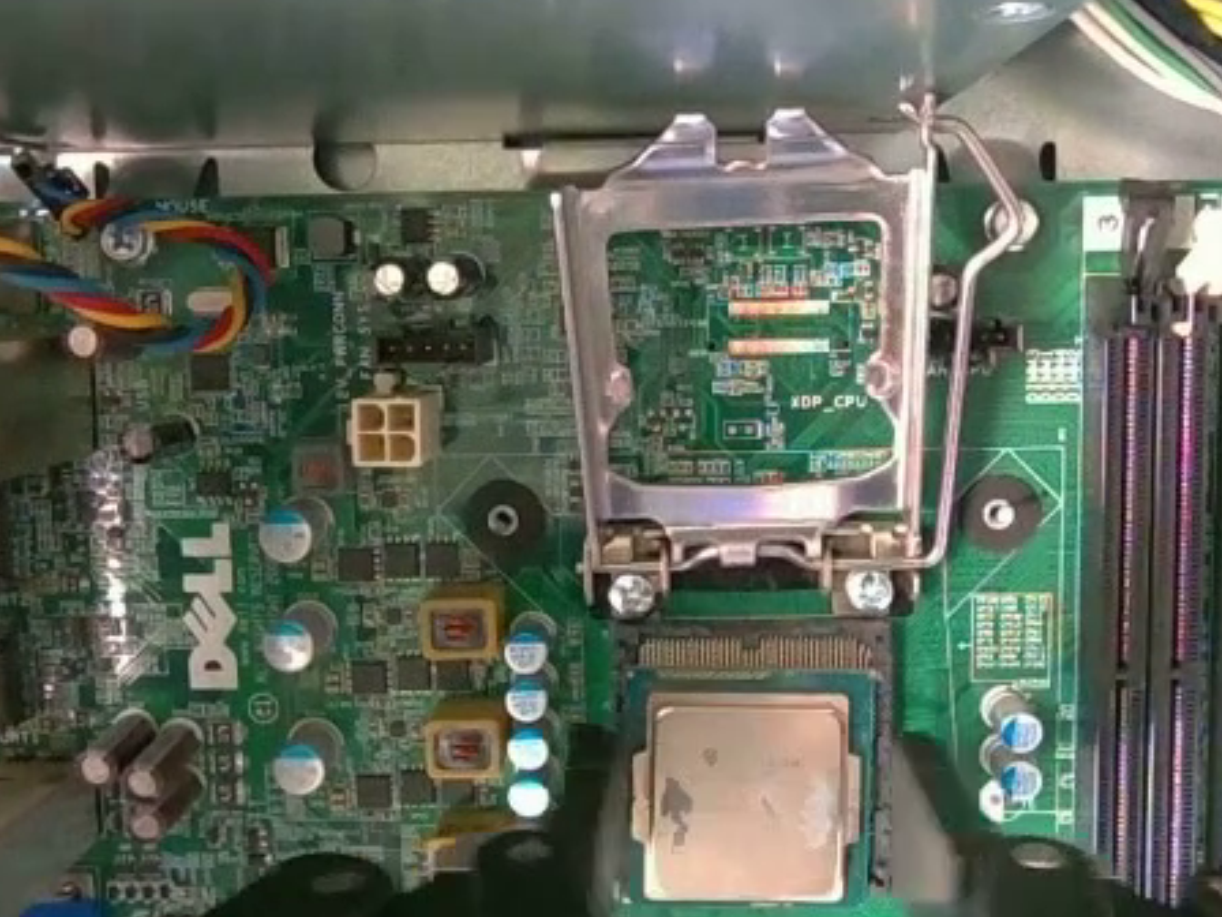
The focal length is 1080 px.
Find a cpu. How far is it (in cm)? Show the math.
Location: (748, 795)
Opposite edges: (742, 903), (746, 695)
Apparent size = sqrt((746 - 742)**2 + (903 - 695)**2) = 208 px
Physical size ~ 3.2 cm
Distance from the camera = focal length * physical size / apparent size = 1080 * 3.2 / 208 = 16.6 cm
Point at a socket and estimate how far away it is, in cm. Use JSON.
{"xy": [743, 650], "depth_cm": 16.3}
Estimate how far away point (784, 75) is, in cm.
11.9
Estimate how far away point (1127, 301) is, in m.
0.15
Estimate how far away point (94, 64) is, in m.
0.11
